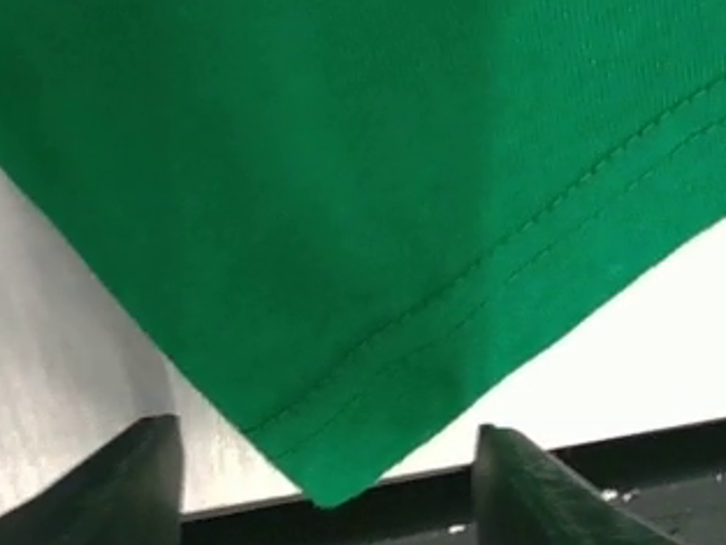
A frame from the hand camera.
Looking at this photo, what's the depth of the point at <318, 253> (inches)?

5.5 inches

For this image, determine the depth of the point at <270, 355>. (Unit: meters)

0.148 meters

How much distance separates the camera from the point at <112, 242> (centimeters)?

13.2 centimeters

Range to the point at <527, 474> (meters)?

0.118 meters

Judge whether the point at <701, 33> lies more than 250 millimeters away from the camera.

Nope

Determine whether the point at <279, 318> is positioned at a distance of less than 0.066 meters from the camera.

Nope

